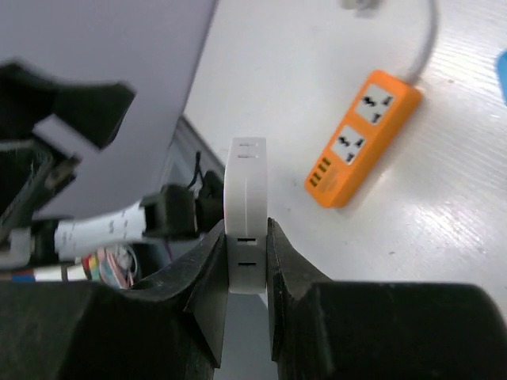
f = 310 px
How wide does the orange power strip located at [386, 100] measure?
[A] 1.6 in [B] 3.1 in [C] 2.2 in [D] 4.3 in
C
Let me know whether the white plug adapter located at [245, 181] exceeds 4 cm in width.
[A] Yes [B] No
B
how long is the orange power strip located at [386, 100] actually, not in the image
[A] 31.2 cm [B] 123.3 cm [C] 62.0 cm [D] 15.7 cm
D
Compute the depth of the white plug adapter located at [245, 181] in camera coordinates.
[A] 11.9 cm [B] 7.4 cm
A
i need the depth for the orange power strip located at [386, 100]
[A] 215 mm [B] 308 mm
B
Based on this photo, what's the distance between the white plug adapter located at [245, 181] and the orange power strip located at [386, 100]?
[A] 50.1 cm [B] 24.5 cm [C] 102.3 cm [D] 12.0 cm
B
